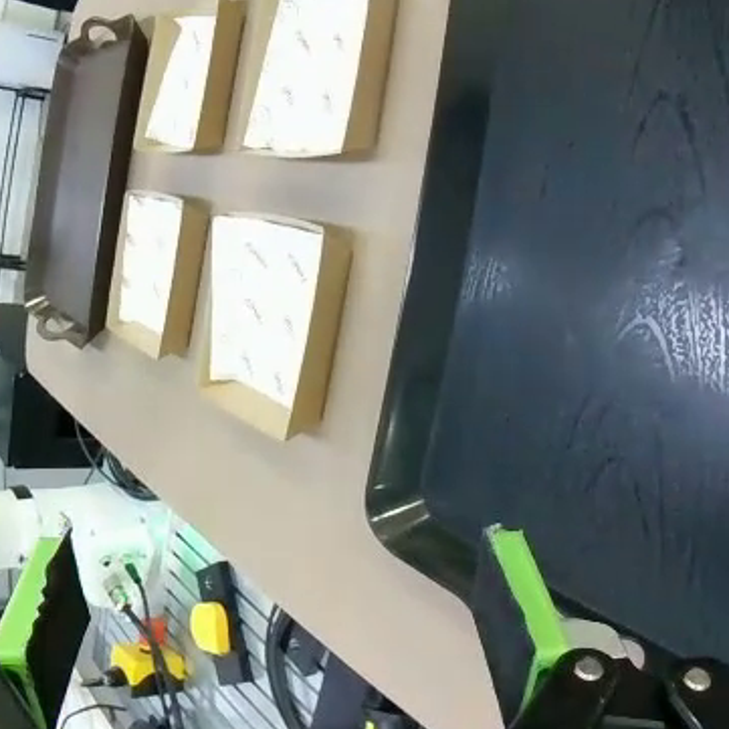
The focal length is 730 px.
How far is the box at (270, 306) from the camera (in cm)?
51.4
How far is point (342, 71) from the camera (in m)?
0.452
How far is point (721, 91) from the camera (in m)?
0.263
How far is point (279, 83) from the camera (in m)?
0.519
